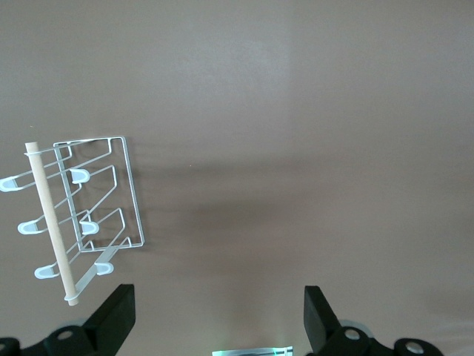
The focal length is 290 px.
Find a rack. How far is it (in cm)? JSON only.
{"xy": [117, 226], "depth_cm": 59.4}
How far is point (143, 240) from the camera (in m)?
0.604
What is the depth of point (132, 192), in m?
0.575
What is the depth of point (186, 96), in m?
0.534
